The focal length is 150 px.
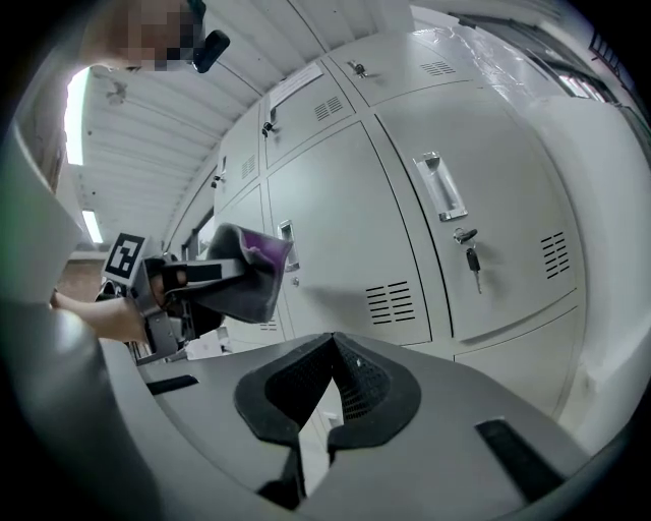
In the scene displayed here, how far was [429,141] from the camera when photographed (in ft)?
0.613

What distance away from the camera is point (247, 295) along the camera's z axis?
17.7 cm

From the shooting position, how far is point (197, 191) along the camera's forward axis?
1721 millimetres

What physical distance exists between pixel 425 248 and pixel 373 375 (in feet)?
0.626

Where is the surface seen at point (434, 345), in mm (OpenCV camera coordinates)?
(157, 128, 184)

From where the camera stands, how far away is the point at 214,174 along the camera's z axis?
61.48 inches

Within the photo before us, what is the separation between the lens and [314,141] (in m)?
0.293

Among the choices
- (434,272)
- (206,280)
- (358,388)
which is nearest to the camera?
(358,388)

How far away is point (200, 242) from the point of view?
2.368m

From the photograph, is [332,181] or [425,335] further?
[332,181]

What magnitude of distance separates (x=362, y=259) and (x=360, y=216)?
0.072 metres

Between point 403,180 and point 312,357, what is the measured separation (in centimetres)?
25.6

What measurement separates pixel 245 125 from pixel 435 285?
0.798 m

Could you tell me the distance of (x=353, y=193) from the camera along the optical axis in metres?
0.251

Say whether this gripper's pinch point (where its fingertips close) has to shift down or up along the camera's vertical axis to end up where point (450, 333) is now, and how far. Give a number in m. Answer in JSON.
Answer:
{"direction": "down", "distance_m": 0.054}

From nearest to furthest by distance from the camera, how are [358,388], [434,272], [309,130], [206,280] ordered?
[358,388] < [206,280] < [434,272] < [309,130]

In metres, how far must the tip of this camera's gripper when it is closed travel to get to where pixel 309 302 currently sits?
0.186

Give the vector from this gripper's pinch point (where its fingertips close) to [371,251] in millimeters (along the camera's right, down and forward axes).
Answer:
(73, -65, 129)

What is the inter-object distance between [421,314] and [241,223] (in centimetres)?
47.5

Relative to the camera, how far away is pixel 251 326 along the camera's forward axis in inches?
14.81

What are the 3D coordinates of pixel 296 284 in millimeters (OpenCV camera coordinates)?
(-66, 51, 303)

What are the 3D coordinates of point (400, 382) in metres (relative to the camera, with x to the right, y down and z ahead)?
(0.030, 0.052, 0.051)

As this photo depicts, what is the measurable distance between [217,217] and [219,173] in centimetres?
21.1

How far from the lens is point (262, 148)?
0.380m

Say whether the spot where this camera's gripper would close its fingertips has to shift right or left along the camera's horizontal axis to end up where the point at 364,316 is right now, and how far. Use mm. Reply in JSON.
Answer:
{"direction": "right", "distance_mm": 64}

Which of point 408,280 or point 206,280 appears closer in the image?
point 206,280

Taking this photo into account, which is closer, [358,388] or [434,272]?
[358,388]
